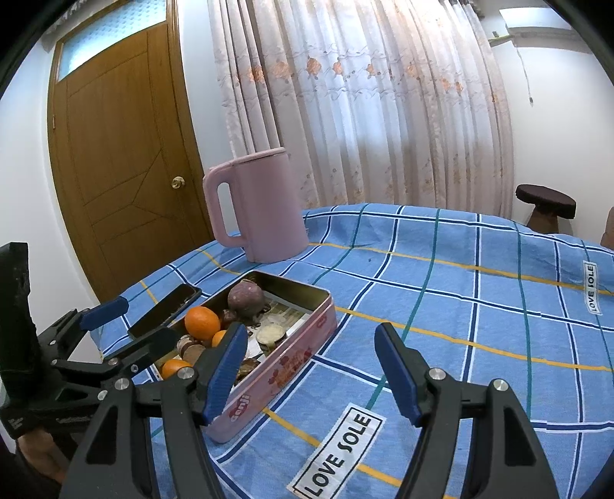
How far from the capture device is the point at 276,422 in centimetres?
17.8

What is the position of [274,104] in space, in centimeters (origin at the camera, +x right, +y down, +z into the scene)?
(-16.0, -72.0, 87.3)

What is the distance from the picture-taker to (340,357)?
0.235 m

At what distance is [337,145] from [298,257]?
0.792m

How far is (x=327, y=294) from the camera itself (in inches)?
10.47

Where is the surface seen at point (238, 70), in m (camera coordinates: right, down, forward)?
(-0.310, -0.846, 0.730)

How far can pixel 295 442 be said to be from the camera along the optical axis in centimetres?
15.7

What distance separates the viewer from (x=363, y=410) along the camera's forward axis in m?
0.174

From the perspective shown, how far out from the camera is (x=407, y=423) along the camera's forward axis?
0.151m

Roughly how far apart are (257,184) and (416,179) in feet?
3.830

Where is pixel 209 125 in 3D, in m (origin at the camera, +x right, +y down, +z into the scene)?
(-0.446, -0.621, 0.849)

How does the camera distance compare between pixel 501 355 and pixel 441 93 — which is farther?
pixel 441 93

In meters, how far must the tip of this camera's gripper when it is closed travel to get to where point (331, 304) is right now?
0.130

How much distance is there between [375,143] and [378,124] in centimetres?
10.8

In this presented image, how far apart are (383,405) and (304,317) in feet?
0.512

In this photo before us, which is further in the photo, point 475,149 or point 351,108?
point 475,149

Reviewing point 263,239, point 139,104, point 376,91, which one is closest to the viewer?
point 263,239

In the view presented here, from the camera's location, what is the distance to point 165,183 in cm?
90.7

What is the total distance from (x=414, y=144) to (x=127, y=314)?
1.481 m

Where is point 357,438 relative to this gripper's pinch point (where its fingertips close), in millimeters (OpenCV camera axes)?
(38, 105, 22)

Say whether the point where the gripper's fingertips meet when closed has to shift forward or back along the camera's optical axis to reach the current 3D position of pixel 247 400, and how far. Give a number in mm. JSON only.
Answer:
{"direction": "forward", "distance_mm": 48}

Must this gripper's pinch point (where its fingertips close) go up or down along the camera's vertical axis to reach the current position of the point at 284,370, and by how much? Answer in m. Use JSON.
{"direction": "down", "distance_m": 0.066}

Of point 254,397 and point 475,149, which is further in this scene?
point 475,149

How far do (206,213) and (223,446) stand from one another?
107.5cm

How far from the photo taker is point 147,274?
98.9 centimetres

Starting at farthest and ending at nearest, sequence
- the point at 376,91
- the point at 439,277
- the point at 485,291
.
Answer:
1. the point at 376,91
2. the point at 439,277
3. the point at 485,291

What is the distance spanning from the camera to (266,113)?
86.4 cm
